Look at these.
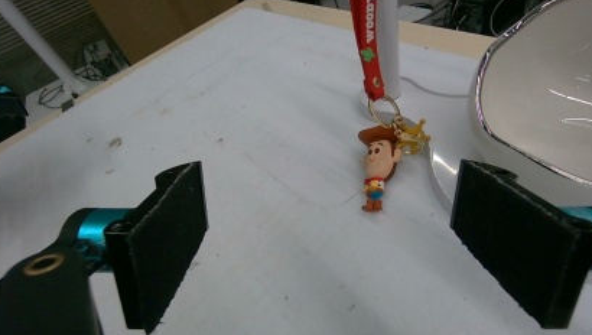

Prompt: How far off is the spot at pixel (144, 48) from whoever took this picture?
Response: 1771mm, roughly.

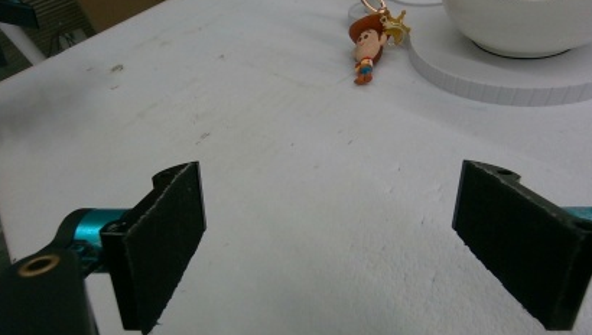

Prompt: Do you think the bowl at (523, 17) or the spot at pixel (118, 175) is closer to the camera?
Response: The nearer one is the bowl at (523, 17).

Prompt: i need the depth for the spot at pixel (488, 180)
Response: I'd say 85mm.

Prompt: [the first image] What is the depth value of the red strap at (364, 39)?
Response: Roughly 222mm from the viewpoint.

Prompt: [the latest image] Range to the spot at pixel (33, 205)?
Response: Estimated at 258mm.

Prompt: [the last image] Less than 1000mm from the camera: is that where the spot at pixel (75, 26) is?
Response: No

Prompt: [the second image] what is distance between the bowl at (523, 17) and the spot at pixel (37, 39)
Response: roughly 2721mm

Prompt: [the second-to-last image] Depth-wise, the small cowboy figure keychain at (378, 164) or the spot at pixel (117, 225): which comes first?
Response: The spot at pixel (117, 225) is closest.

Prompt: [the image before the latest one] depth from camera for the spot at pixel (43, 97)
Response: It's roughly 2036mm from the lens.

